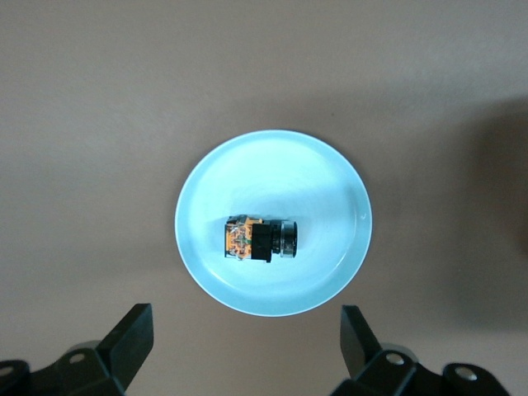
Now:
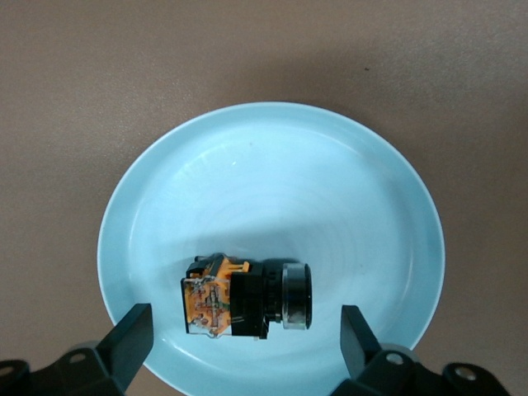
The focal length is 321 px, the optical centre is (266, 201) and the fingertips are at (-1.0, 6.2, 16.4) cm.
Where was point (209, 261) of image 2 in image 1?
[239, 218]
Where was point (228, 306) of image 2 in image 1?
[250, 241]
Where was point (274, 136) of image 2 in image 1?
[279, 148]
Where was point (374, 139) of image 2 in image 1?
[335, 153]
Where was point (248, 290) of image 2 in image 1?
[262, 232]
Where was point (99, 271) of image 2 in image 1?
[176, 221]
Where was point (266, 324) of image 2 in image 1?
[270, 254]
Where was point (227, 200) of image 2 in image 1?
[250, 183]
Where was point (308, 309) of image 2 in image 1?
[294, 246]
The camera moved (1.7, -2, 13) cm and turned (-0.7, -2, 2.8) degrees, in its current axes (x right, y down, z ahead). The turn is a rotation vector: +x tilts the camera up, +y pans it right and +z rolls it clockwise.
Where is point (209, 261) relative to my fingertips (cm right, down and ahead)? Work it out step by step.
Same point in image 1: (239, 218)
Lens distortion: small
Corrected for the turn = (239, 218) rotated by (0.7, 2, -2.8) degrees = (251, 215)
Shift in y = 215 − 261 = -46 px
Pixels from centre = 215 − 201 = 14 px
Depth = (focal length × move down − pixels from centre × move ahead) / shift = (321 × (-2) − 14 × 13) / (-46) = (-642 − 182) / (-46) = -824 / (-46) = 17.9 cm
Right of the camera = (x − centre x) × depth / focal length = (209 − 266) × 17.9 / 321 = -3.2 cm
Down from the camera = (y − centre y) × depth / focal length = (261 − 201) × 17.9 / 321 = 3.3 cm
From the fingertips = (right, down, depth) − fingertips = (-3.2, 3.3, 17.9) − (-1.0, 6.2, 16.4) = (-2.2, -2.9, 1.5) cm
Between the fingers? no
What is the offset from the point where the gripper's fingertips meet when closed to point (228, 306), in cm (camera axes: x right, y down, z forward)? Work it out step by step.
Same point in image 1: (250, 241)
Lens distortion: small
Corrected for the turn = (250, 241) rotated by (0.7, 2, -2.8) degrees = (263, 237)
Shift in y = 237 − 306 = -69 px
Pixels from centre = 237 − 201 = 36 px
Depth = (focal length × move down − pixels from centre × move ahead) / shift = (321 × (-2) − 36 × 13) / (-69) = (-642 − 468) / (-69) = -1110 / (-69) = 16.1 cm
Right of the camera = (x − centre x) × depth / focal length = (228 − 266) × 16.1 / 321 = -1.9 cm
Down from the camera = (y − centre y) × depth / focal length = (306 − 201) × 16.1 / 321 = 5.3 cm
From the fingertips = (right, down, depth) − fingertips = (-1.9, 5.3, 16.1) − (-1.0, 6.2, 16.4) = (-0.9, -0.9, -0.3) cm
Between the fingers? yes
